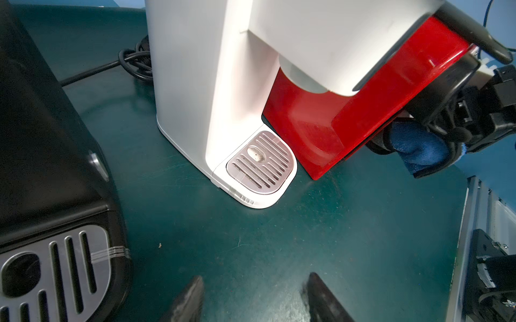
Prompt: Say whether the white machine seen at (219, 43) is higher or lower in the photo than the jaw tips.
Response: higher

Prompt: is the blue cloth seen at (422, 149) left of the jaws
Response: no

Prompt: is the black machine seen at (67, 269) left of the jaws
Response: yes

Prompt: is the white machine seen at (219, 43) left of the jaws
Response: yes

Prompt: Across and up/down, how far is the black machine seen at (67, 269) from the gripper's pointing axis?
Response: 0.141 meters left, then 0.038 meters down

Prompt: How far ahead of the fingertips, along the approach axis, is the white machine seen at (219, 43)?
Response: 0.081 meters

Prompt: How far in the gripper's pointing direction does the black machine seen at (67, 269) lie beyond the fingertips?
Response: 0.025 meters

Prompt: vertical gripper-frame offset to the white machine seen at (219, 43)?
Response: 0.102 meters up

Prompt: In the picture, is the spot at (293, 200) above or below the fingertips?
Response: above

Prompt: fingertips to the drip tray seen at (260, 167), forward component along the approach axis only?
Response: 0.140 meters

